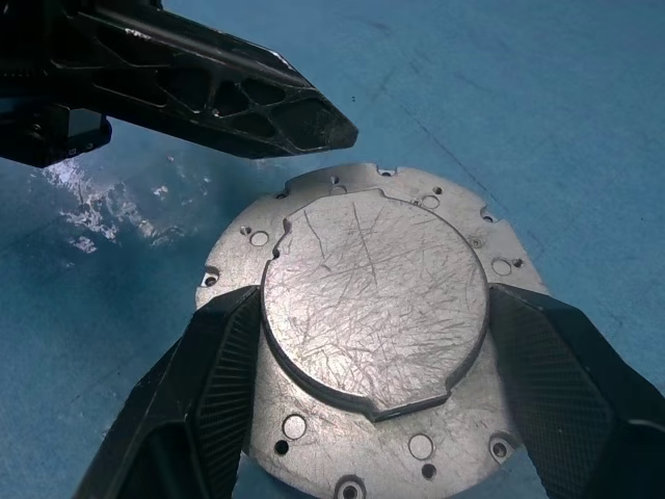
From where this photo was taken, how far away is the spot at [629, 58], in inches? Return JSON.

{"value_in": 10.4}

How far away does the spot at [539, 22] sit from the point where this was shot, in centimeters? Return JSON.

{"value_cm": 27.8}

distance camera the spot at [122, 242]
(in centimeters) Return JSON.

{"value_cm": 16.4}

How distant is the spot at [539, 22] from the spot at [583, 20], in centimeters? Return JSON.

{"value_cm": 3.5}

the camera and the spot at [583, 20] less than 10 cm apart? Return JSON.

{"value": false}

